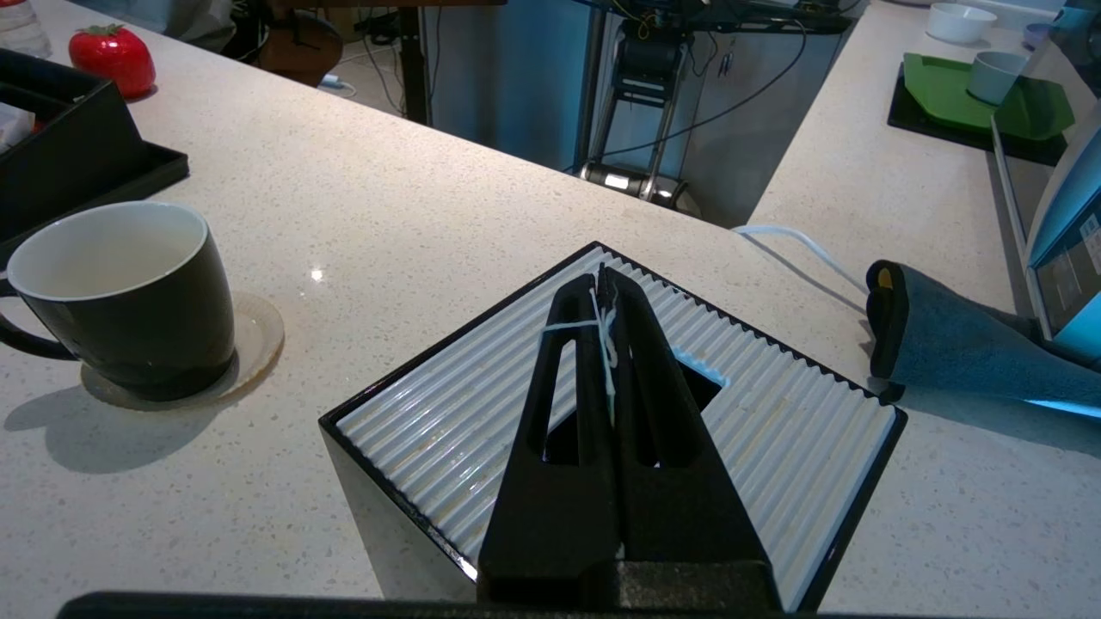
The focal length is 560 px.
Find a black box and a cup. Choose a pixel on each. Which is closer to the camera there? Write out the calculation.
Black box: at (431, 420), depth ≈ 16.1 cm
Cup: at (120, 301), depth ≈ 27.2 cm
Depths: 16.1 < 27.2
Closer to the camera: black box
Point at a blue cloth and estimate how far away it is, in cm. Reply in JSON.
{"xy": [954, 343], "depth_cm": 37.1}
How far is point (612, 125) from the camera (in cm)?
138.7
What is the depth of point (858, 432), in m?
0.170
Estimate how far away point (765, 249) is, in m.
0.498
